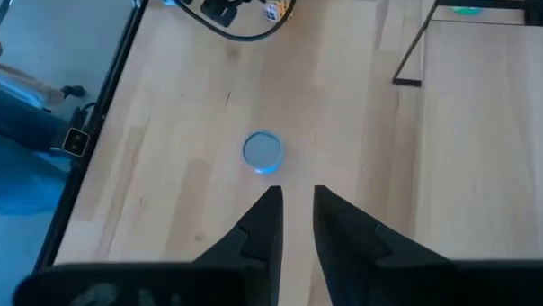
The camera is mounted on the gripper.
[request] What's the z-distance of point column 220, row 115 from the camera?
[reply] Looks like 519 millimetres.
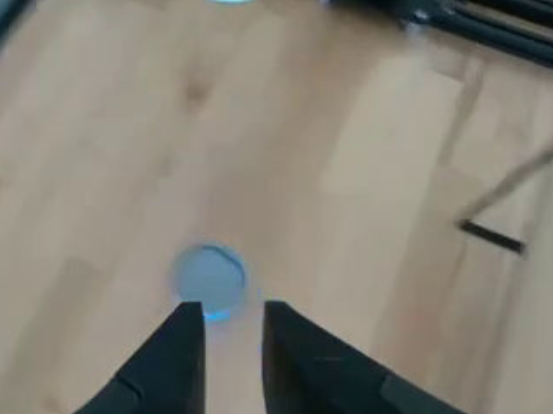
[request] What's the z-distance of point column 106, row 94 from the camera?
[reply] Looks like 578 millimetres.
